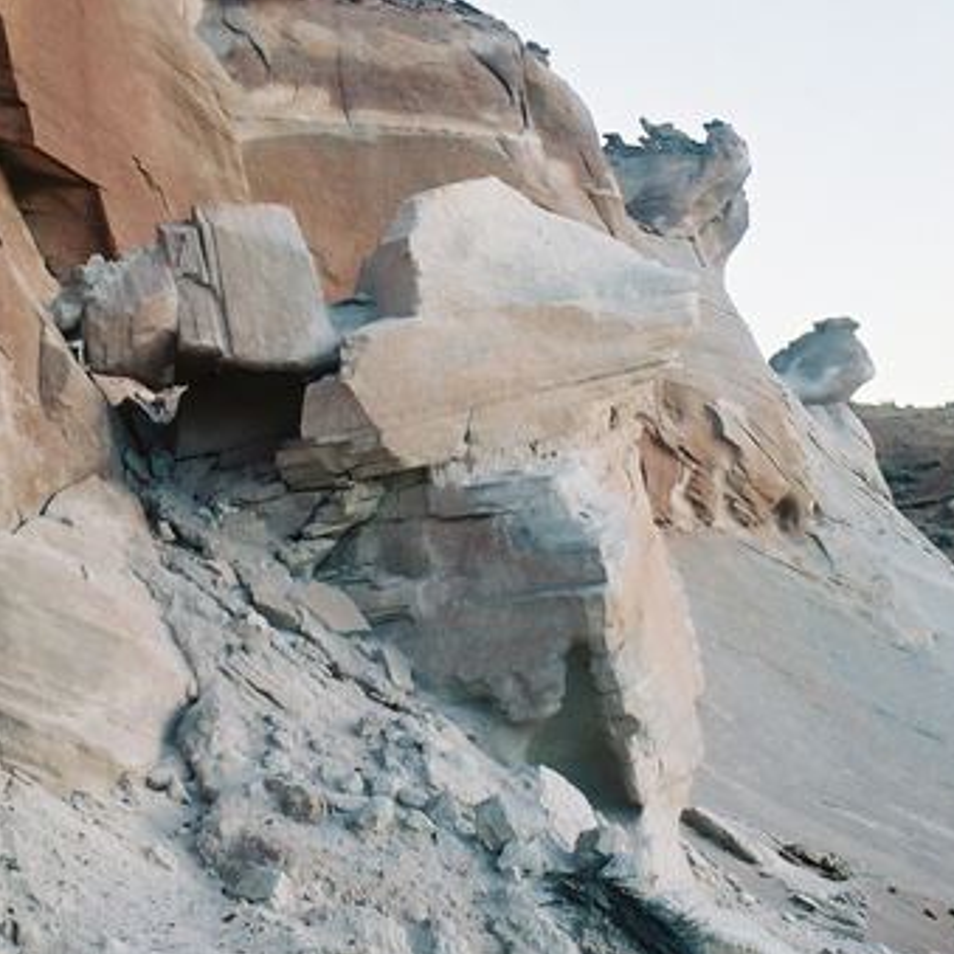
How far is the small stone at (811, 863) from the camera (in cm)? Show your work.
Endpoints: (778, 849), (851, 874)
True size ≈ 41.3 cm
Size in the image = √((851 - 778)² + (874 - 849)²) = 77 px
Focal length ≈ 1400 px
Depth = focal length · true size / size in the image = 1400 · 41.3 / 77 = 750.9 cm
